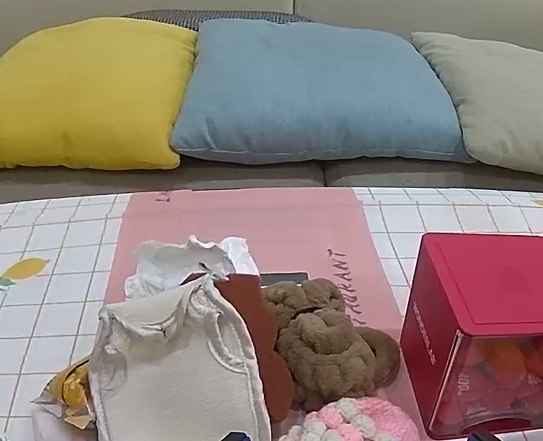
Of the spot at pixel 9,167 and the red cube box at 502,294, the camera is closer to the red cube box at 502,294.
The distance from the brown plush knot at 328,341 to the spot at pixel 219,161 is 43 centimetres.
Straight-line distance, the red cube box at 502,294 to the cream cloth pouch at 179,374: 23 centimetres.
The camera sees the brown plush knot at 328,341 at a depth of 40 centimetres.
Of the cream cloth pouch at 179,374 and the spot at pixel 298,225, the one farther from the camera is the spot at pixel 298,225.
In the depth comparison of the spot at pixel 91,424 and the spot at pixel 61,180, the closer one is the spot at pixel 91,424.
